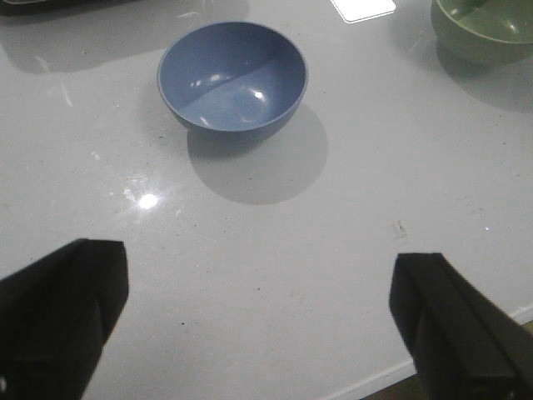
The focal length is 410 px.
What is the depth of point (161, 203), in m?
0.363
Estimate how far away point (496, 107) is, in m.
0.425
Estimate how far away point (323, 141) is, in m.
0.399
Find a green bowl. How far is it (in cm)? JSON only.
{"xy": [491, 41], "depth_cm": 39.7}
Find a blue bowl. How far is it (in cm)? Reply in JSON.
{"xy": [231, 78], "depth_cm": 42.9}
